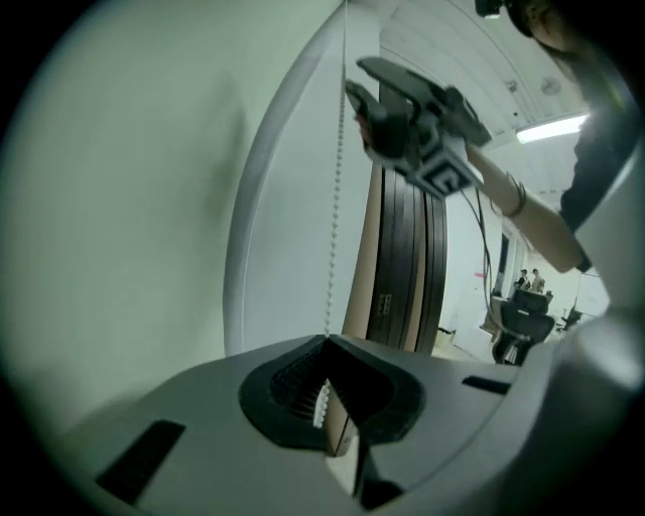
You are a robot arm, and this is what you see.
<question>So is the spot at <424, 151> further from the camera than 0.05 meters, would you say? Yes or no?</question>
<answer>yes</answer>
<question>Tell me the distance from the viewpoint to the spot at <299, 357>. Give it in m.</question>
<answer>0.073 meters</answer>
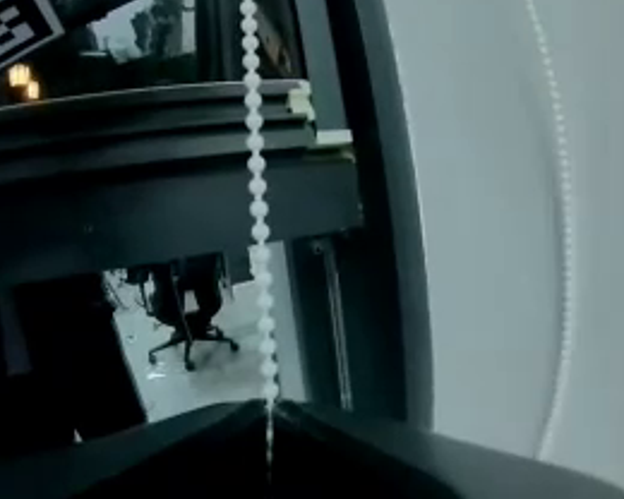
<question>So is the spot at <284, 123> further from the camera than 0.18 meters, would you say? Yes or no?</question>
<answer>yes</answer>
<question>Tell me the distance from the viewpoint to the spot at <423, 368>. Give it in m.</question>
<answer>0.307 meters</answer>
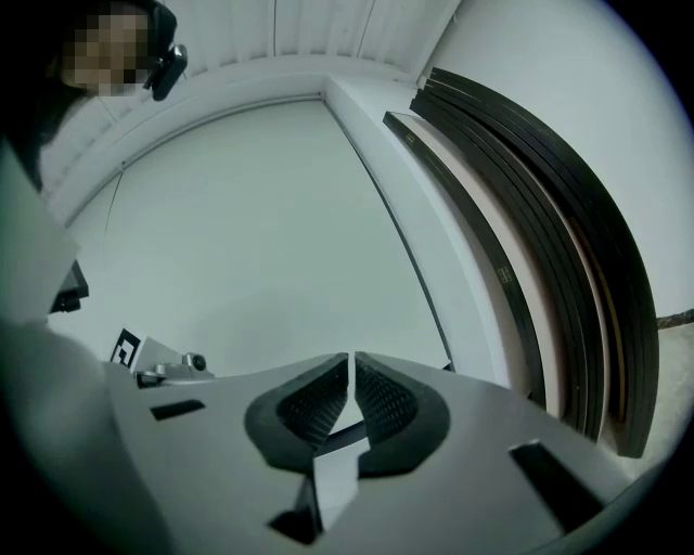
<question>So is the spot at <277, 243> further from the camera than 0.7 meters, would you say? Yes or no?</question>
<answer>no</answer>
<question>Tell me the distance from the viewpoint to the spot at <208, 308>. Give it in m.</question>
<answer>0.294 meters</answer>
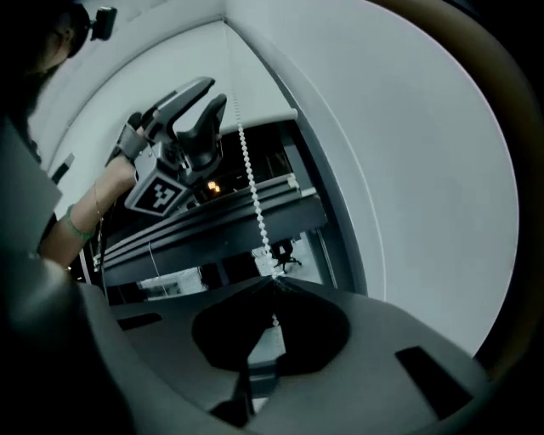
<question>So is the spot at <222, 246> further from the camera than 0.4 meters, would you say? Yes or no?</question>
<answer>no</answer>
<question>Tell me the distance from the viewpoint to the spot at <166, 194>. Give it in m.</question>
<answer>0.123 meters</answer>
